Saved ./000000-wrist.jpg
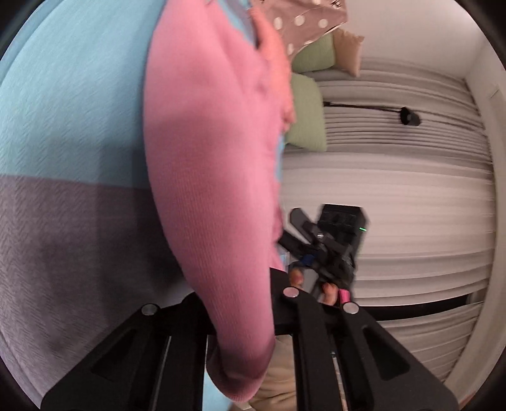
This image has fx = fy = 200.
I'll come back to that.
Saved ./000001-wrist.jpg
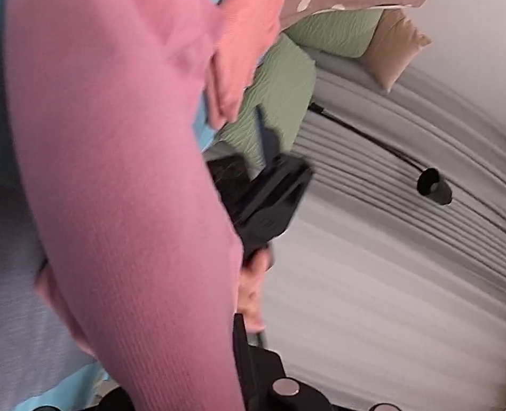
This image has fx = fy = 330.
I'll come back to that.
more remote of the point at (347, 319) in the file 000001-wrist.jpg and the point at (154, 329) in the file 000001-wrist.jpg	the point at (347, 319) in the file 000001-wrist.jpg
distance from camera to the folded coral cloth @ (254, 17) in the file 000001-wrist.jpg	33cm
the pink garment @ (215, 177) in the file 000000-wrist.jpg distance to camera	7cm
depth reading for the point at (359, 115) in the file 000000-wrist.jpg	112cm
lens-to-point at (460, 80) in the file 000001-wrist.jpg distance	139cm
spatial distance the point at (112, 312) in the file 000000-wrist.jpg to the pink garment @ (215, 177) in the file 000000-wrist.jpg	8cm
